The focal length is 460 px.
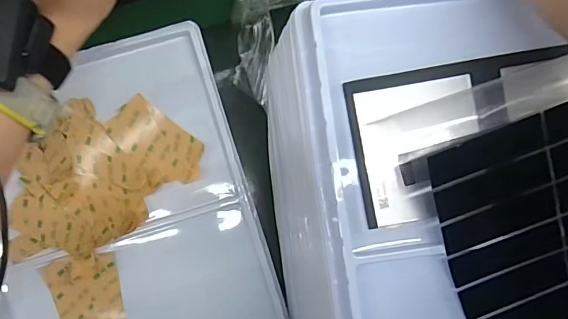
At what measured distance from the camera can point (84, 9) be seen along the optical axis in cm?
30.5

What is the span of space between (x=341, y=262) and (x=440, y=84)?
12.9cm

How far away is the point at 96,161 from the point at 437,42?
10.69 inches

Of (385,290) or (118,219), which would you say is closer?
(385,290)

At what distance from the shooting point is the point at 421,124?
31.0cm

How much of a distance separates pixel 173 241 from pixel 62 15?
7.79 inches

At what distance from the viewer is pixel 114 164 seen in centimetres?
38.3

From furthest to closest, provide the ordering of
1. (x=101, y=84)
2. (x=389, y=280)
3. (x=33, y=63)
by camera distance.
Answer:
(x=101, y=84), (x=389, y=280), (x=33, y=63)

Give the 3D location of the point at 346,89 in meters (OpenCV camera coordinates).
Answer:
(0.036, -0.041, 0.299)

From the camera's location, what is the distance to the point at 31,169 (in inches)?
14.22

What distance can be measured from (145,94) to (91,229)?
131 millimetres

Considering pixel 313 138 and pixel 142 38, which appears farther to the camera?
pixel 142 38

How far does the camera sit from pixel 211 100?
16.04 inches

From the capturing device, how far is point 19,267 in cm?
35.3

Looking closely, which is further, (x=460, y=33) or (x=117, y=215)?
(x=117, y=215)

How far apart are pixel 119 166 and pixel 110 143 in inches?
0.85

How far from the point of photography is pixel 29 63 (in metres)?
0.256

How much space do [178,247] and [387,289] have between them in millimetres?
186

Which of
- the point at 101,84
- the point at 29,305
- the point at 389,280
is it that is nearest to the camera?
the point at 389,280

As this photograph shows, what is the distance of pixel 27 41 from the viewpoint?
0.833 ft

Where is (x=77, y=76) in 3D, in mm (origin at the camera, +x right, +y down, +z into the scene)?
(-182, -73, 388)

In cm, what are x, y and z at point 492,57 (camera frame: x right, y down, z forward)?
(12.3, -6.0, 31.3)

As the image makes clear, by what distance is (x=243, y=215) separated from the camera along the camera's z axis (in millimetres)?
399
